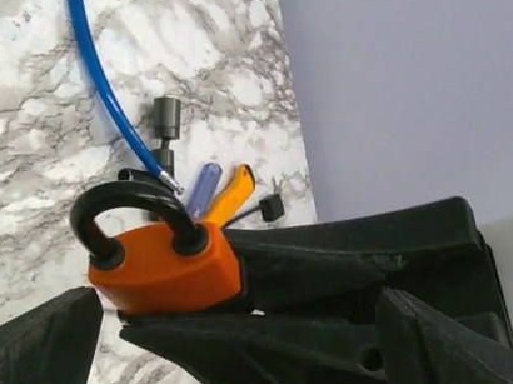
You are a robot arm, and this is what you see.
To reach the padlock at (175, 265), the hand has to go left.
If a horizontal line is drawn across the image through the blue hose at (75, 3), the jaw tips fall below it.
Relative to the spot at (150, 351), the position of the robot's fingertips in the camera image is higher.
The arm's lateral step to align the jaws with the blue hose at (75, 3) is 15.6 cm left.
